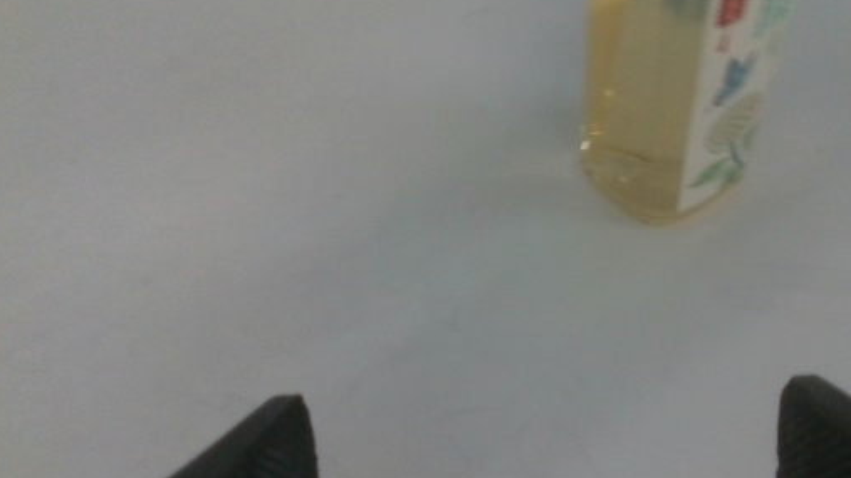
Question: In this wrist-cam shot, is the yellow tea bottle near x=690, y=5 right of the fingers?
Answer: yes

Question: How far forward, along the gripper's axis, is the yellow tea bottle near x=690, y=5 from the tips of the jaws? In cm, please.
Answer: about 15.0 cm

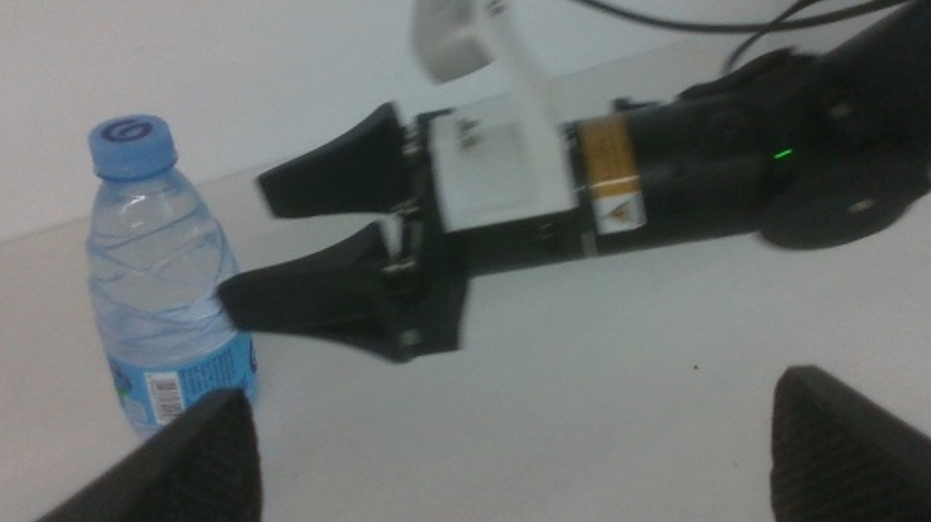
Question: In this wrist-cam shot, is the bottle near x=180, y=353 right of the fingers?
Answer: no

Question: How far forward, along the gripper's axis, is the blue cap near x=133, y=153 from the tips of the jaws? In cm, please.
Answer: about 24.1 cm

